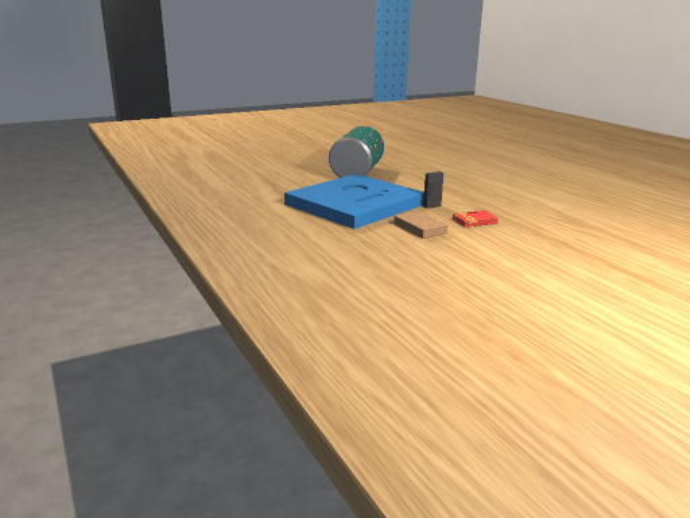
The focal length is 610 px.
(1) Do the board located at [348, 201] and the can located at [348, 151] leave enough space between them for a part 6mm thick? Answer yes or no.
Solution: yes
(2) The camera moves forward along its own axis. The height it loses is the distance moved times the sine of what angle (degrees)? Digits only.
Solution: 23
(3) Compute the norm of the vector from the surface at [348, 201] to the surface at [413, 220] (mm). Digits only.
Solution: 105
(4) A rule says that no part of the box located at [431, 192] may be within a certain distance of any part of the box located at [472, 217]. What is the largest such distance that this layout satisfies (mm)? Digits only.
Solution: 56
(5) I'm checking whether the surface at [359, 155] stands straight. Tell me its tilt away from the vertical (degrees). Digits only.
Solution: 1
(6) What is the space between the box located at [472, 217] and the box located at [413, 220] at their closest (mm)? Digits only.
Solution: 35
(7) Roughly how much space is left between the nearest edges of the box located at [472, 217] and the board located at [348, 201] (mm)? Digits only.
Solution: 69
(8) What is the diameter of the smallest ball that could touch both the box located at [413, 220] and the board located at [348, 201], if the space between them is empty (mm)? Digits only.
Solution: 23
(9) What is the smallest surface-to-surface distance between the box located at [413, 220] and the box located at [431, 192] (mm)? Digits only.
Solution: 50
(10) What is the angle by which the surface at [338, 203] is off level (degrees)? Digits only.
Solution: 1
